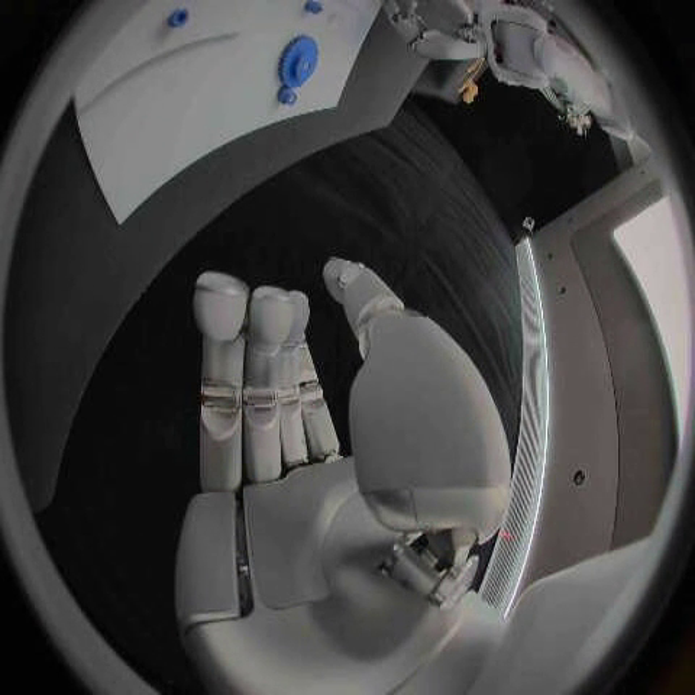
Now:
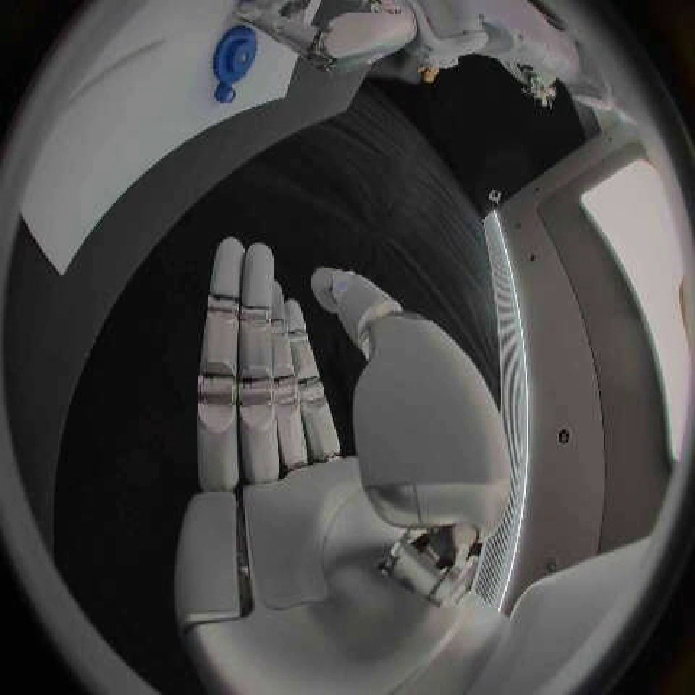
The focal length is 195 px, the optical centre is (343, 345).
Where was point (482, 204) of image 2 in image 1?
[516, 231]
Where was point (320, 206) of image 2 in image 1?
[357, 215]
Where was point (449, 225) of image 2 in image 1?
[481, 248]
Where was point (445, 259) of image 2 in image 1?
[475, 282]
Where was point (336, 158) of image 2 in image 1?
[375, 170]
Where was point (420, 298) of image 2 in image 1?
[446, 316]
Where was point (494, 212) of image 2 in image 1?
[527, 239]
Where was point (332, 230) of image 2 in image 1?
[367, 240]
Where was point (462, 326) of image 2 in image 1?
[487, 351]
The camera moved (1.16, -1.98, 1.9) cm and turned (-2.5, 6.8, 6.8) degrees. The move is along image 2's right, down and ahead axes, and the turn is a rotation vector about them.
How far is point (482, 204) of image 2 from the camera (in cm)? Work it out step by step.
Match in image 1: (516, 231)
Lens distortion: too large to triangulate
Estimated depth ≈ 206.3 cm
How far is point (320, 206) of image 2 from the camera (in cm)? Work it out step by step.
Match in image 1: (357, 215)
Lens distortion: too large to triangulate
Estimated depth ≈ 73.9 cm
